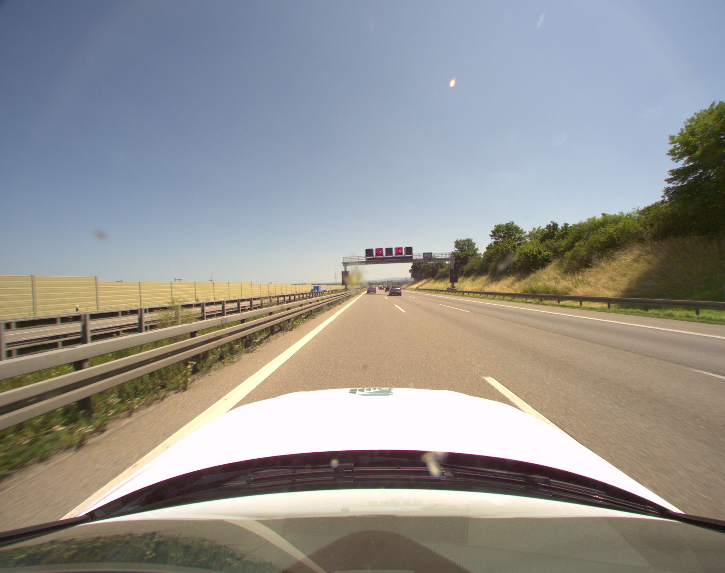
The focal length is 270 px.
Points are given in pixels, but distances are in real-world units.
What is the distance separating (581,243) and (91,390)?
111ft

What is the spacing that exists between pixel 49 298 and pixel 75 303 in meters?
2.06

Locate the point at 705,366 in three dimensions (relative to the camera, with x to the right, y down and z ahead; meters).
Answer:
(5.90, 1.41, 4.74)

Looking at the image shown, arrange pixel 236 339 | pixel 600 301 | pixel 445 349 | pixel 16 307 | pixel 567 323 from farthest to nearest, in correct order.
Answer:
pixel 16 307
pixel 600 301
pixel 567 323
pixel 236 339
pixel 445 349

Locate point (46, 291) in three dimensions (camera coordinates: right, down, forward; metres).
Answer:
(-27.52, 0.59, 23.23)

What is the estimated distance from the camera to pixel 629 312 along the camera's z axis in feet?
42.7

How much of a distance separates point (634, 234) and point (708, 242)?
6360 mm

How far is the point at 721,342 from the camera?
6571mm

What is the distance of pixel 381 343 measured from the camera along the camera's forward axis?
710 centimetres

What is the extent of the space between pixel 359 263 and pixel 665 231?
40.7m

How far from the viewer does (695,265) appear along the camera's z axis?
1566 cm

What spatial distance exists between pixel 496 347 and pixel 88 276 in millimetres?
36635

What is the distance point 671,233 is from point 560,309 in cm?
1273

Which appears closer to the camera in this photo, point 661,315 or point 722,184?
point 661,315

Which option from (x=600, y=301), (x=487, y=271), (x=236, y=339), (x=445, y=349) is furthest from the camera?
(x=487, y=271)

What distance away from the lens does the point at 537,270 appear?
108 ft

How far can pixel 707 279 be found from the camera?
14669mm

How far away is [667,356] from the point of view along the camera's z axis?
5409 mm

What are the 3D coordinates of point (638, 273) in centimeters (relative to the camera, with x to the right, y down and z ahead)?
(1890, -76, 1893)

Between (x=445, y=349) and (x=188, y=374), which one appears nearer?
(x=188, y=374)

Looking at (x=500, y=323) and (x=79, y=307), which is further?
(x=79, y=307)

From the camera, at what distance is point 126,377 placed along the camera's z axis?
341 centimetres

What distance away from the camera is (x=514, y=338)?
7.53 metres
